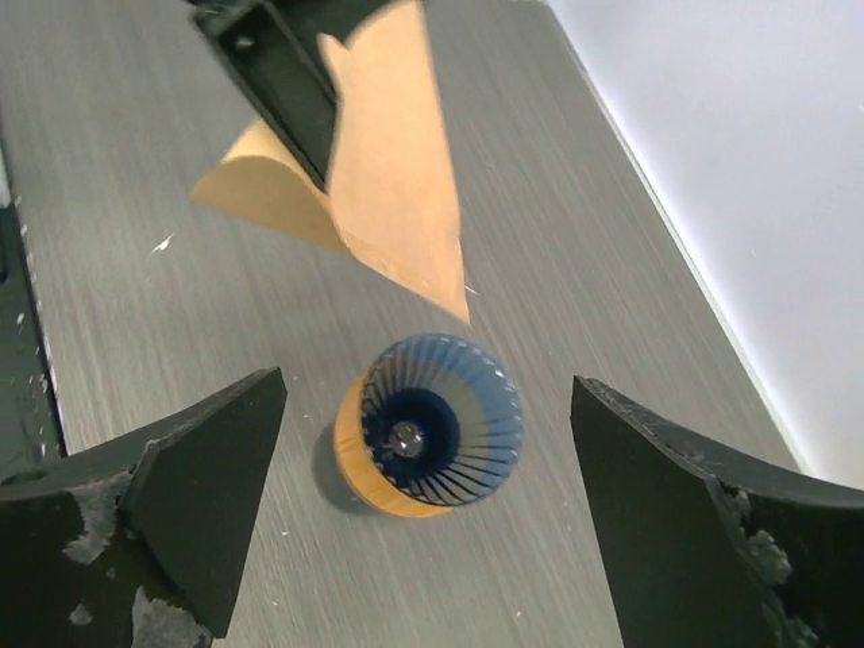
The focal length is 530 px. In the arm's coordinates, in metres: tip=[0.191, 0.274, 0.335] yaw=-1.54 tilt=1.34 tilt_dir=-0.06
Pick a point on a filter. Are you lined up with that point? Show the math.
Filter: at (439, 404)
Going straight down, the gripper lands at: (291, 507)
Error right in the image ≈ 0.070 m
Error up in the image ≈ 0.051 m
Image right, in the arm's axes = (cos(yaw), sin(yaw)) = (cos(-1.54), sin(-1.54)) = (0.031, -1.000)
Image up, in the arm's axes = (-sin(yaw), cos(yaw)) = (1.000, 0.031)
Move = error right * image right + error up * image up = 0.070 * (0.031, -1.000) + 0.051 * (1.000, 0.031) = (0.053, -0.068) m
Goal = tip + move = (0.191, 0.274) + (0.053, -0.068) = (0.244, 0.206) m
Length of the move = sqrt(0.053^2 + (-0.068)^2) = 0.086 m
Lined up (within 0.02 m)? 0.086 >= 0.02, so no
